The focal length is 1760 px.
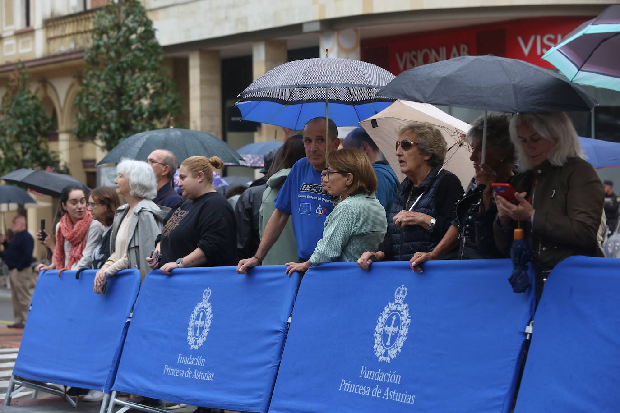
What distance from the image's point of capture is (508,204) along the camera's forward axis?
28.8ft

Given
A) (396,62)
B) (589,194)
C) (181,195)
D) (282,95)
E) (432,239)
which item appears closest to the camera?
(589,194)

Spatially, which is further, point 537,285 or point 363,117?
point 363,117

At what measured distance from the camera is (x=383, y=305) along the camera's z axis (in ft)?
34.2

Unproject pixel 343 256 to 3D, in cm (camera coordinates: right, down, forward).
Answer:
(22, 33, 1155)

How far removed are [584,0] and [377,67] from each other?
22035mm

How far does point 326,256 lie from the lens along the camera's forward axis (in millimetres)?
11359

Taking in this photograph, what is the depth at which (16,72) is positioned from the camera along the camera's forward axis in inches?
2036

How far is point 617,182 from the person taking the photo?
35.6m

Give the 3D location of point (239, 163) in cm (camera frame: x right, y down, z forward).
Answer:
(-82, -50, 2050)

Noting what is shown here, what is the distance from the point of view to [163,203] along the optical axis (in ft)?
54.5

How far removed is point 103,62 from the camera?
137 feet

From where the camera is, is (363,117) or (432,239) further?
(363,117)

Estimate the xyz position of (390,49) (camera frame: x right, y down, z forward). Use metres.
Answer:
(1.87, -3.63, 40.66)

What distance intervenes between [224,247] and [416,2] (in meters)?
23.4

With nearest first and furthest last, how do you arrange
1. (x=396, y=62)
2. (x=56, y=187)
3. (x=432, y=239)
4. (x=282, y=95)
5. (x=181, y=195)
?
(x=432, y=239)
(x=282, y=95)
(x=181, y=195)
(x=56, y=187)
(x=396, y=62)

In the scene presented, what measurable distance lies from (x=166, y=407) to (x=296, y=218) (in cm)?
283

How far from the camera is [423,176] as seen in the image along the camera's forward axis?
11078 mm

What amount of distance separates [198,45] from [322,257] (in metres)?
34.1

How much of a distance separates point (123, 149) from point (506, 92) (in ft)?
36.9

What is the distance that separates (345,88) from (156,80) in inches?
1014

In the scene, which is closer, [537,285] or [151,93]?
[537,285]

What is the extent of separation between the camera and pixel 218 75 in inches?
1832
